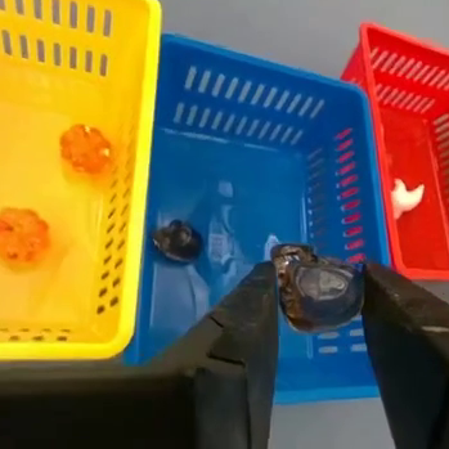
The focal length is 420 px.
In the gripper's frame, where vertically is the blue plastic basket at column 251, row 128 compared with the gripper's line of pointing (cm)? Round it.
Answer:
up: 2 centimetres
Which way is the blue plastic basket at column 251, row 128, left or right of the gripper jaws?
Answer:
left
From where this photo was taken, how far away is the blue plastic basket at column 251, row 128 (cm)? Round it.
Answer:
roughly 24 centimetres
